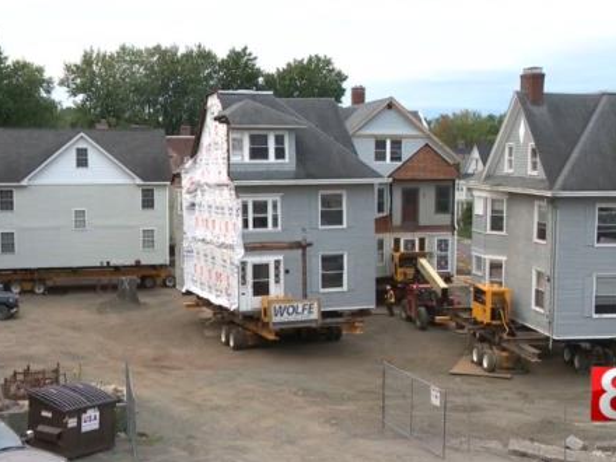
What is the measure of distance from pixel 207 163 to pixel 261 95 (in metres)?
3.79

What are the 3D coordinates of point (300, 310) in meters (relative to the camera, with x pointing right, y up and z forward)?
(-0.28, -2.91, 32.87)

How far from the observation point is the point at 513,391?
94.7 feet

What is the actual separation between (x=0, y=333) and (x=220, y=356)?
10.0 meters

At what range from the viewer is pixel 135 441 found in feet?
64.8

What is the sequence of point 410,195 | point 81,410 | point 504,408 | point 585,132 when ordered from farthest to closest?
point 410,195 → point 585,132 → point 504,408 → point 81,410

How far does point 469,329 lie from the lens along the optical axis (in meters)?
34.0

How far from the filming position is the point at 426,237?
4486 centimetres

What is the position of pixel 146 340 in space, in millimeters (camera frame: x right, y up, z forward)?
(-6552, -4452, 36134)

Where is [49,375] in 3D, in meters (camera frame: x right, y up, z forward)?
(-7.26, -4.07, 25.03)

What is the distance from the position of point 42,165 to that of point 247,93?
1767 centimetres

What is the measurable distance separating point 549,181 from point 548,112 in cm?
349

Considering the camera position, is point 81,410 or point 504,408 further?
point 504,408

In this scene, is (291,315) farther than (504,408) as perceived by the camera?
Yes

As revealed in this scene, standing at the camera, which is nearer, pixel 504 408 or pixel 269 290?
pixel 504 408

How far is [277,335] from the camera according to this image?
35988 millimetres

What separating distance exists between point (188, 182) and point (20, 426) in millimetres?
20399

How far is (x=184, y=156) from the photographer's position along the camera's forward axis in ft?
236

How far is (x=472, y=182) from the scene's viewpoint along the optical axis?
37.2 metres

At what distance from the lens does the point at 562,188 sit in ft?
100

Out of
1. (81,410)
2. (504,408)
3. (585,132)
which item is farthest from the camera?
(585,132)

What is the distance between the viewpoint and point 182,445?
2079 cm

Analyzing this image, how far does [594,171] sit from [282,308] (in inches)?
474
